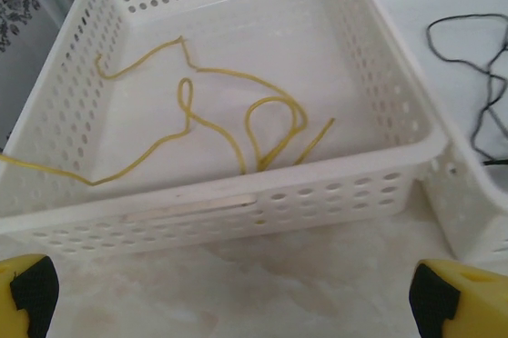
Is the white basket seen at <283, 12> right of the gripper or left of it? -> Right.
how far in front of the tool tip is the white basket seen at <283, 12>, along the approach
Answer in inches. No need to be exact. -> 13 inches.
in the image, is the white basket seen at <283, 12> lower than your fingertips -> No.
